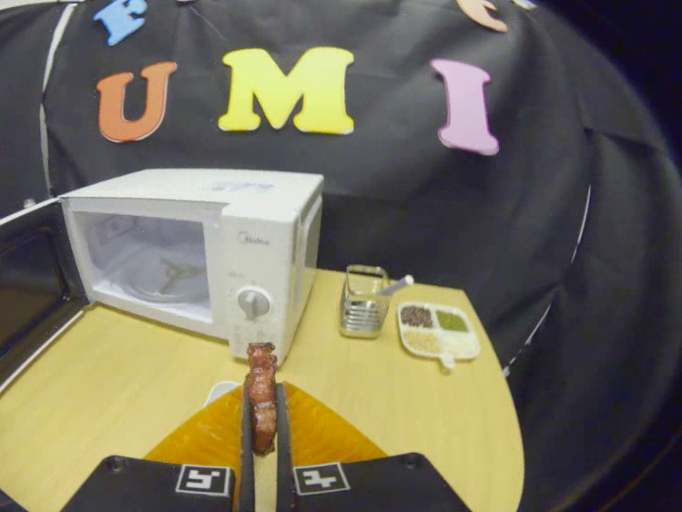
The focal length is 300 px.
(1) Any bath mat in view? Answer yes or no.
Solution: no
(2) Point to any food, then give the depth in millimetres.
Solution: (260, 390), 120 millimetres
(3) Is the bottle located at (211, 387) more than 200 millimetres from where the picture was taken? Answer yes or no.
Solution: not in the image
